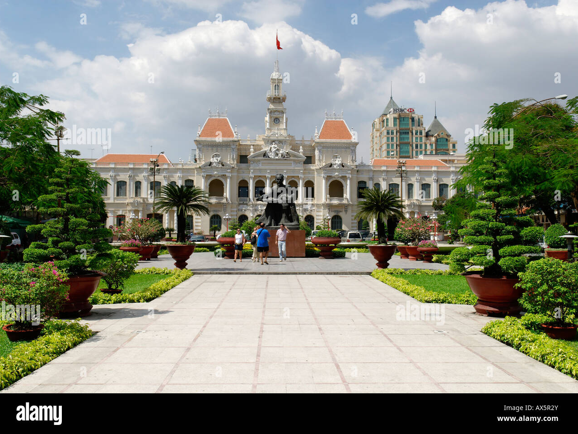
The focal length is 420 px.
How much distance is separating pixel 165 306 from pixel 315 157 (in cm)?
5315

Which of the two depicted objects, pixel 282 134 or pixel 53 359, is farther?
pixel 282 134

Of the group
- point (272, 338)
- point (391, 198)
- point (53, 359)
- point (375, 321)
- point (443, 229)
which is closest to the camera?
point (53, 359)

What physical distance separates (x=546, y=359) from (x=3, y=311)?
290 inches

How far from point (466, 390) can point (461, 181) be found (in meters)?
21.3

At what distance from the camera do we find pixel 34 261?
793 cm

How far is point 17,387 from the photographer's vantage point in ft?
14.5

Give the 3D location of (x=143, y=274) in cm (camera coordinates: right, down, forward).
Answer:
(-517, 203, 1497)

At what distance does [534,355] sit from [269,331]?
374 cm

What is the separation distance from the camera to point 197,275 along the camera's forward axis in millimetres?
14853

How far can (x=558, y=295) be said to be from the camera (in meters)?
6.26

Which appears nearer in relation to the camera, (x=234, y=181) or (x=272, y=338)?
(x=272, y=338)

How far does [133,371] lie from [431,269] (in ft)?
45.8

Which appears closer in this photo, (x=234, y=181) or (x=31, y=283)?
(x=31, y=283)

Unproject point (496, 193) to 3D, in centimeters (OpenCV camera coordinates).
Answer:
(411, -47, 835)

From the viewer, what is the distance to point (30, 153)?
16.9m

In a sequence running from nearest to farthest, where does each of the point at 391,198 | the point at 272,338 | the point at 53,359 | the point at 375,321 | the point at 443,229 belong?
the point at 53,359
the point at 272,338
the point at 375,321
the point at 391,198
the point at 443,229

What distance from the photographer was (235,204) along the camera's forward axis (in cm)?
5862

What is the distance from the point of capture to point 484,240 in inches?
319

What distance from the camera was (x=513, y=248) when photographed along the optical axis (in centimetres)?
789

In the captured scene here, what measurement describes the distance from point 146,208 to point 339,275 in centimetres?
4836

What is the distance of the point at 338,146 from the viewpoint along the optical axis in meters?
60.8

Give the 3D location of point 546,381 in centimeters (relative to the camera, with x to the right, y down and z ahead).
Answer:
(283, 181, 464)
